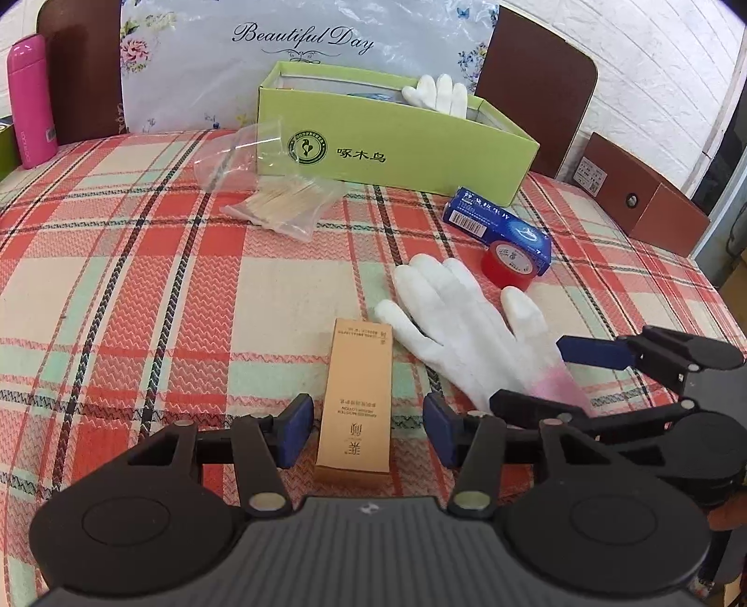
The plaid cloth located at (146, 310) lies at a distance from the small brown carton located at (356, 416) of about 14.3cm.
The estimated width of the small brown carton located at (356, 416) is 3.0cm.
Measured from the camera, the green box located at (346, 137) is 28.3cm away.
